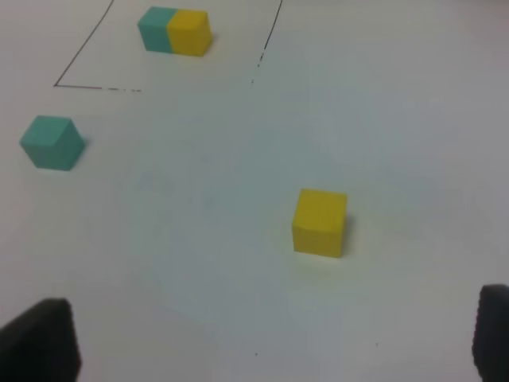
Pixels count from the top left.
Along the approach direction, how far is the loose teal cube at (52, 142) past the fingertips in centimetres?
Answer: 36.1 centimetres
Would lining up on the loose teal cube at (52, 142) mean heading right? Return a boolean.
Answer: false
How much approach distance remains between the fingertips and the loose yellow cube at (319, 222) in centimetres?
Answer: 24.5 centimetres
Is the loose yellow cube at (319, 222) positioned to the left or right of the gripper in this frame?
Answer: right
